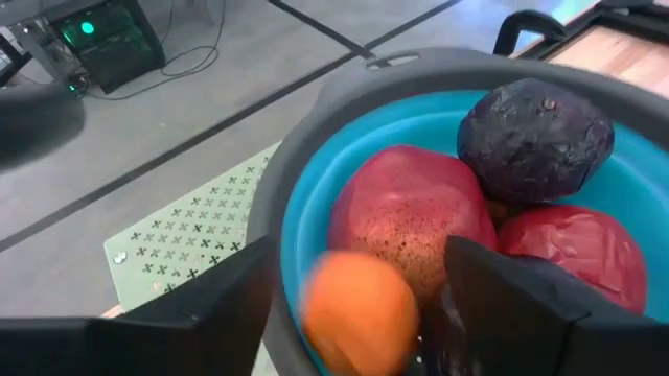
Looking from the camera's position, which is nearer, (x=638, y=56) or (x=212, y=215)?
(x=212, y=215)

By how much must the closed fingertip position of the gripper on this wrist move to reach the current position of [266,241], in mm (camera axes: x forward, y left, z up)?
(-12, 30, 5)

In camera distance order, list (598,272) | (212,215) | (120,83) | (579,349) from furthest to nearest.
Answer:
(120,83) → (212,215) → (598,272) → (579,349)

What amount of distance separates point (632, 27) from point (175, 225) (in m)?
0.741

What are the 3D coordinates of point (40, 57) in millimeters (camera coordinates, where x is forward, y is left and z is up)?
(2310, 2044, 924)

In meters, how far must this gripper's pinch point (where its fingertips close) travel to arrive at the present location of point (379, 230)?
0.031

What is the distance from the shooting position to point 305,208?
6.81 inches

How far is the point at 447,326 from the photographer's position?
112 mm

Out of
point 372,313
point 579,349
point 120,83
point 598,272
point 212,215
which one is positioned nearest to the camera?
point 579,349

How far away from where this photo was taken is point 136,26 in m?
2.379

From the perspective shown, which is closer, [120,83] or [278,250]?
[278,250]

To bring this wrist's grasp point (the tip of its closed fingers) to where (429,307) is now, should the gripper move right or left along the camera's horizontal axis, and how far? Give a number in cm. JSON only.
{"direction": "right", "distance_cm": 2.4}

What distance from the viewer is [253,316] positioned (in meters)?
0.082

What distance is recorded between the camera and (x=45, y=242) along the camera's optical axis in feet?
5.106

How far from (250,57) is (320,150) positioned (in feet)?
8.263

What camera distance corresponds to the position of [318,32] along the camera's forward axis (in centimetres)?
255.4

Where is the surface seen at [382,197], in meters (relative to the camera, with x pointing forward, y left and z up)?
(0.146, -0.019, -0.003)

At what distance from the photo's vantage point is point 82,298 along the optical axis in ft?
4.419

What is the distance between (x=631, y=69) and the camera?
50.2cm

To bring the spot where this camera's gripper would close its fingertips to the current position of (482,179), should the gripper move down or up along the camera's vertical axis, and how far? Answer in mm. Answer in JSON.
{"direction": "up", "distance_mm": 25}

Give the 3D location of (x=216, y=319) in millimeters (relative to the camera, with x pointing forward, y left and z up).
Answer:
(62, 22, -23)

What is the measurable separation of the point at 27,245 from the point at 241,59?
5.504ft

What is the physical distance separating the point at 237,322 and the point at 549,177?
14.2 centimetres

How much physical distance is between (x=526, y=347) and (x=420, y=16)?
294.4 centimetres

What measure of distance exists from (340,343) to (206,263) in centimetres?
14.9

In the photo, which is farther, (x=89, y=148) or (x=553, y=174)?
(x=89, y=148)

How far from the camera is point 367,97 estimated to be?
19.4 centimetres
